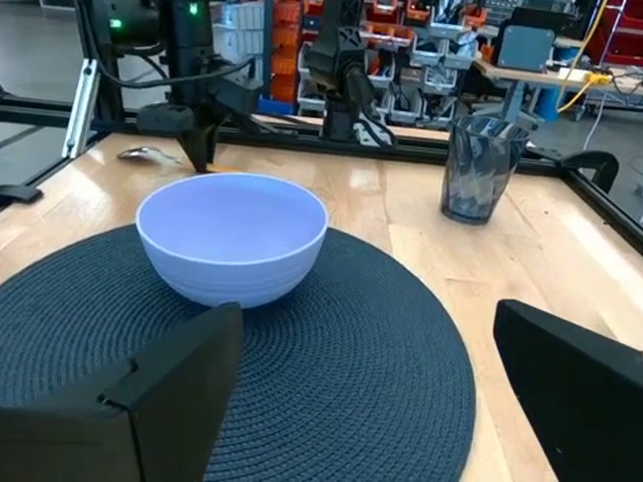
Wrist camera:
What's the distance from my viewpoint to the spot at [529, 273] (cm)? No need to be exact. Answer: 45 cm.
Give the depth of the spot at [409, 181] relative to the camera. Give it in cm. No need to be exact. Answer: 63 cm.
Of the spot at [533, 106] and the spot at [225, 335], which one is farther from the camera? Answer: The spot at [533, 106].
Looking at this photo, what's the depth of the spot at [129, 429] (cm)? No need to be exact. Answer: 6 cm.
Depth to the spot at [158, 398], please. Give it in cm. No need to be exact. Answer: 7 cm.
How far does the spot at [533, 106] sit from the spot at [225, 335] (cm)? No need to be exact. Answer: 427 cm.
